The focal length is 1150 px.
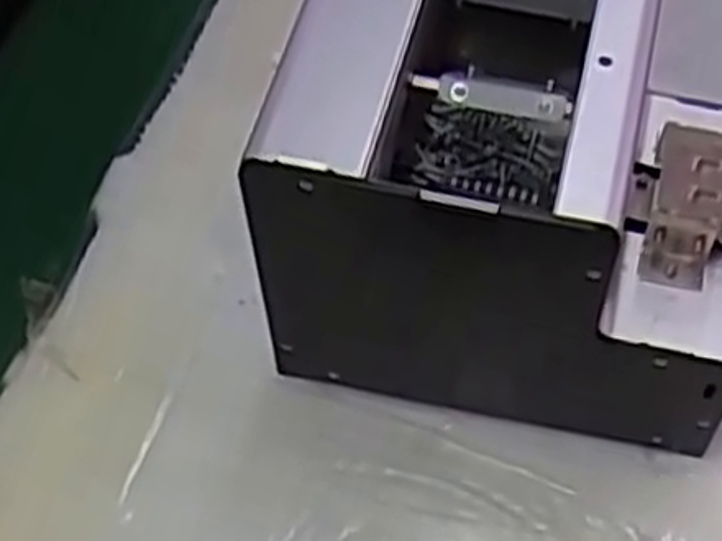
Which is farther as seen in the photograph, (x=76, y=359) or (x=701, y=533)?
(x=76, y=359)

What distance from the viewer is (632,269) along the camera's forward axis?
41.8 cm

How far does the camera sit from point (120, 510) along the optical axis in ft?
1.536

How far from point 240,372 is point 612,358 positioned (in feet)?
0.542

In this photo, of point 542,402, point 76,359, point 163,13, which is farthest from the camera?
point 163,13

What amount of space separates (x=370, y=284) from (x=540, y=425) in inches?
4.21

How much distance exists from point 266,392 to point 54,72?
0.355m

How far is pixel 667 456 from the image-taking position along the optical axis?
0.456 m

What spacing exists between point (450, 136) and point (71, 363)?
187mm

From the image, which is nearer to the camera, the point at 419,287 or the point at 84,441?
the point at 419,287

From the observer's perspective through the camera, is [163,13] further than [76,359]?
Yes

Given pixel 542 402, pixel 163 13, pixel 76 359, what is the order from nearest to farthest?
pixel 542 402
pixel 76 359
pixel 163 13

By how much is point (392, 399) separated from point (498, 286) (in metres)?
0.106

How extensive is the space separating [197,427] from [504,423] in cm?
12.7

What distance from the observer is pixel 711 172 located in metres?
0.417

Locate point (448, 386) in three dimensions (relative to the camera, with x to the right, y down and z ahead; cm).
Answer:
(3.5, 4.6, 45.2)

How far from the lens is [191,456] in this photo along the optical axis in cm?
47.9

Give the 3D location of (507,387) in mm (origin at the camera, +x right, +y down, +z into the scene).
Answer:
(57, 46, 441)

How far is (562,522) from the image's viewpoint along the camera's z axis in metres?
0.448

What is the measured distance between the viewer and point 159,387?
1.622ft

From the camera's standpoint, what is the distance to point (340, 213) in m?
0.380

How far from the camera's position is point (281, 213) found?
39.0cm

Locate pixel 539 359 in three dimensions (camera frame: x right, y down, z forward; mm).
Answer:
(66, 33, 422)
